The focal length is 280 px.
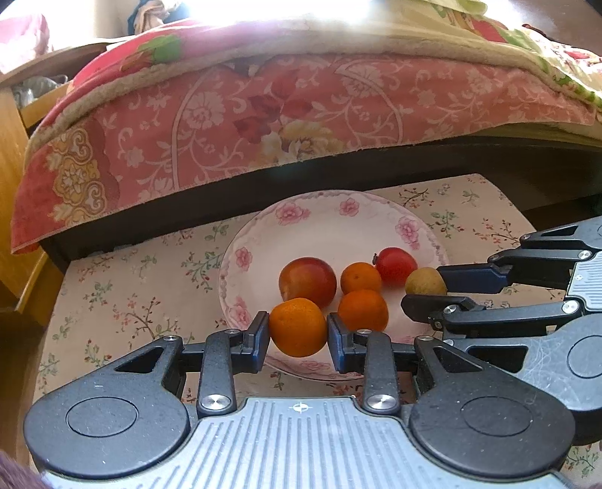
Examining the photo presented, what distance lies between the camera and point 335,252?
0.25 meters

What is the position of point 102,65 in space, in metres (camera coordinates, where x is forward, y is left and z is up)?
(0.218, 0.239, 0.229)

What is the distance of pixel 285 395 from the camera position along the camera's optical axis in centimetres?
17.9

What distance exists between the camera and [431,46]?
22.7 cm

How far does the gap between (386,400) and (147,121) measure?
0.986 ft

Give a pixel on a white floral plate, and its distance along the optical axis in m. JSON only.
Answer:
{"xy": [324, 226], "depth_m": 0.270}

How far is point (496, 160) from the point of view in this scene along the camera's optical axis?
31.9cm

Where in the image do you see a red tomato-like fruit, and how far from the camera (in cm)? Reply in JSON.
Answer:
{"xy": [396, 266], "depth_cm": 20.7}

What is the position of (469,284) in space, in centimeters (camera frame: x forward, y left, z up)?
(14.9, -10.4, -1.9)

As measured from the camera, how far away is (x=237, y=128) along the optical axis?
0.25 metres

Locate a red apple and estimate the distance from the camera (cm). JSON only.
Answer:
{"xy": [307, 281], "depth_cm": 19.6}

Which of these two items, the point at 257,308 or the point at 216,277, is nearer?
the point at 257,308

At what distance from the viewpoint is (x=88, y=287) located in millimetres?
256

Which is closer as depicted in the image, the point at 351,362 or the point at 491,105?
the point at 351,362

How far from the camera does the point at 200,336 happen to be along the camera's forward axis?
0.704ft

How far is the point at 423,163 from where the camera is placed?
1.005ft

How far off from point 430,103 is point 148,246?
0.36 m

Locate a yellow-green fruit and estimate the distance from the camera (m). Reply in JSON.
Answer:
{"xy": [425, 282], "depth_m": 0.160}

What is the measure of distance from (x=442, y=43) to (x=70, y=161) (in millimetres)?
449

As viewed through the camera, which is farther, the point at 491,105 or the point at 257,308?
the point at 491,105

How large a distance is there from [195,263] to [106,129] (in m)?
0.18

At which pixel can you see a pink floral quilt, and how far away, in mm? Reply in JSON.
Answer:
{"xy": [263, 113], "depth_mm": 251}
